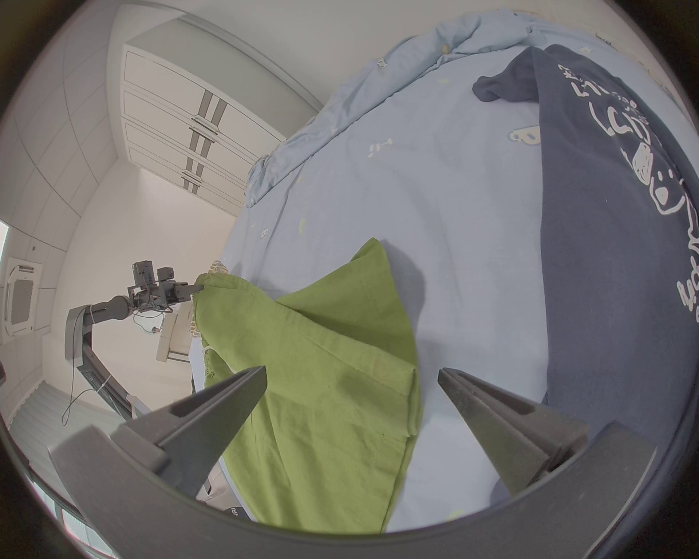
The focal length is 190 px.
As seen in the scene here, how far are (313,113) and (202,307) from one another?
1.615 metres

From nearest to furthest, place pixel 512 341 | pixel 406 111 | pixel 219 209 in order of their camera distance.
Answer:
pixel 512 341 < pixel 406 111 < pixel 219 209

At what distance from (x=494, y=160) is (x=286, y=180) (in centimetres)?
64.2

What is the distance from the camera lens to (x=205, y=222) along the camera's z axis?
2061 millimetres

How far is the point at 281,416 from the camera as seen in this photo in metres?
0.190

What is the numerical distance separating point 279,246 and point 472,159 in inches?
14.42

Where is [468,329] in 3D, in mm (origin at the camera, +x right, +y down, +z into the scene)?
(82, 33, 113)

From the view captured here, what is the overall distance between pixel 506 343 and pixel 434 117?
0.310m

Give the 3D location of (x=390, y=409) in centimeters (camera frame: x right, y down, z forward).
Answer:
(2.8, 8.6, 10.9)

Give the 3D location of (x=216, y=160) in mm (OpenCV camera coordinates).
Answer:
(-1126, -1020, 1233)

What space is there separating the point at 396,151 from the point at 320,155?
319 mm

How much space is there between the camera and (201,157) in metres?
1.190

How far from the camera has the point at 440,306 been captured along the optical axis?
133mm

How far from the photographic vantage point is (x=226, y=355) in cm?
23.1

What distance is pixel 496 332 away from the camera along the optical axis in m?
0.100

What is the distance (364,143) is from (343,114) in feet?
0.713

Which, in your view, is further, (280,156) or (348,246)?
(280,156)

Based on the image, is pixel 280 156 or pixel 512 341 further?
pixel 280 156

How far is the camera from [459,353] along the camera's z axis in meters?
0.111

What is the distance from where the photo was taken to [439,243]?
151 mm

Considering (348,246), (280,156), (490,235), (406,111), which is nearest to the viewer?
(490,235)

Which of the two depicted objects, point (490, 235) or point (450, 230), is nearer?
point (490, 235)

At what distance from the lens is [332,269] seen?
23.5 centimetres
